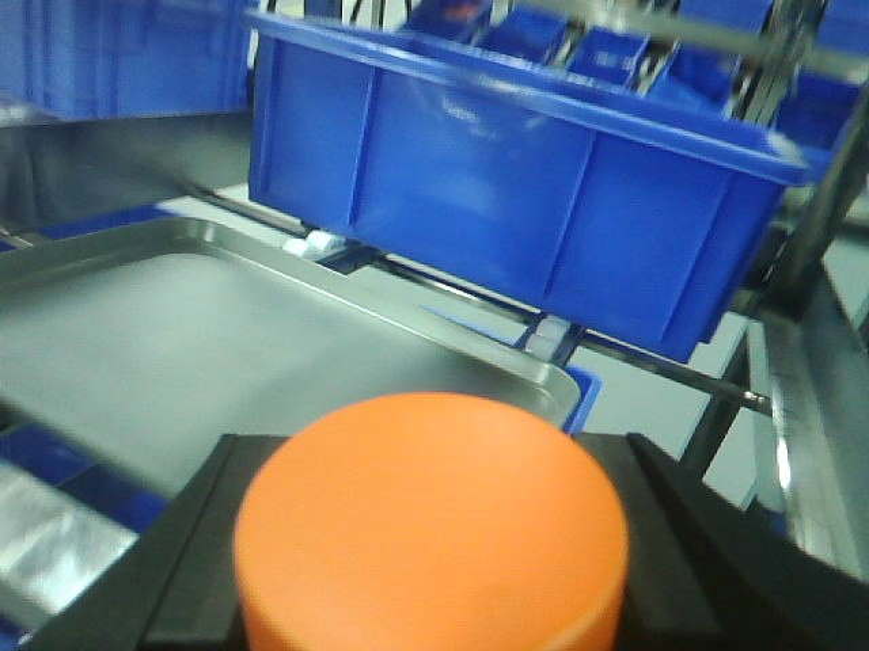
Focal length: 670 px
The overall length of the blue crate seen at (x=611, y=209) works out to 45.0 cm.
Seen from the camera, of the grey metal tray and the blue crate seen at (x=611, y=209) the further one is the blue crate.
Between the blue crate seen at (x=611, y=209) and the grey metal tray seen at (x=155, y=338), the distance is 35.1 cm.
